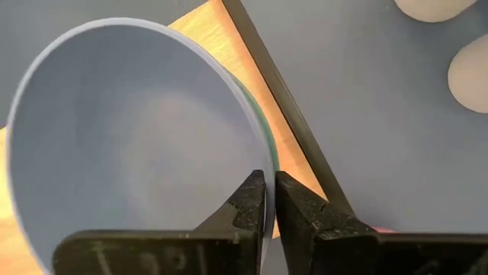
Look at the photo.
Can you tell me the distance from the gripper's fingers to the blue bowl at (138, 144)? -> 0.085 m
